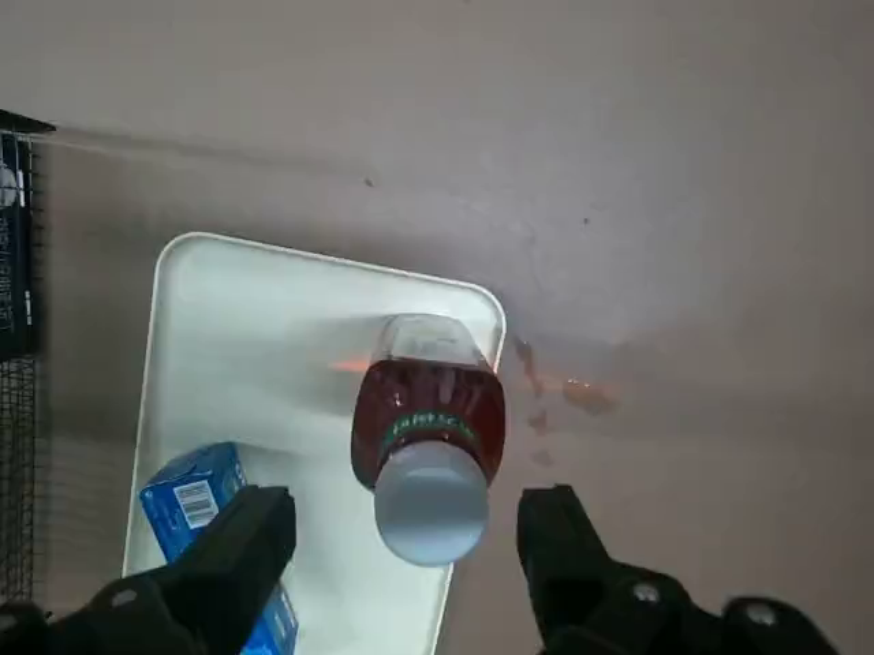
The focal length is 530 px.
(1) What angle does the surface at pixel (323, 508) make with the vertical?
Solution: 90°
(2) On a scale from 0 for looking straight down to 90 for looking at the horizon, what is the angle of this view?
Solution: 9°
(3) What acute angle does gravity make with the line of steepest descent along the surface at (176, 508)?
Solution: 89°
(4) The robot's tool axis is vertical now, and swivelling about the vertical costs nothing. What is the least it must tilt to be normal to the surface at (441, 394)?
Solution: 70°
